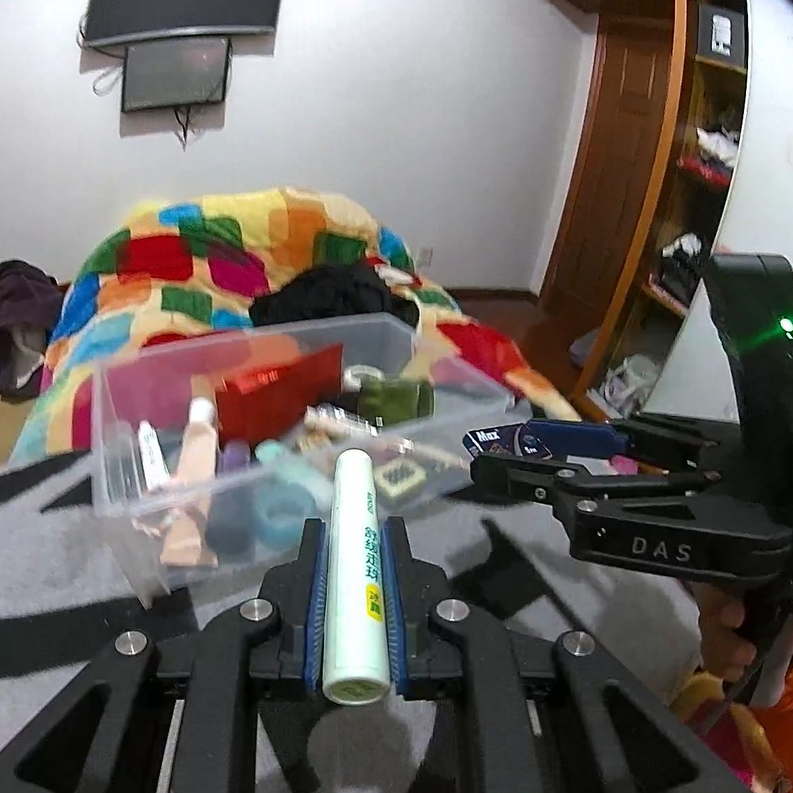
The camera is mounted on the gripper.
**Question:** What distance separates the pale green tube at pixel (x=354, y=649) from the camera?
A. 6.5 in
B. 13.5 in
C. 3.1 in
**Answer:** C. 3.1 in

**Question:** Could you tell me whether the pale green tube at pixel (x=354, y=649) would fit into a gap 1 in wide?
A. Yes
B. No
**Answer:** A. Yes

